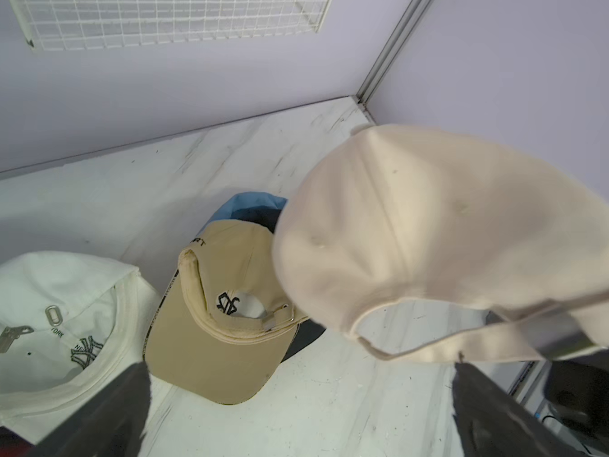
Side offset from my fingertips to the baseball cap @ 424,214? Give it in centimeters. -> Right: 6.2 centimeters
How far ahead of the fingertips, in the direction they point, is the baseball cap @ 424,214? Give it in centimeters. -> Approximately 7.7 centimeters
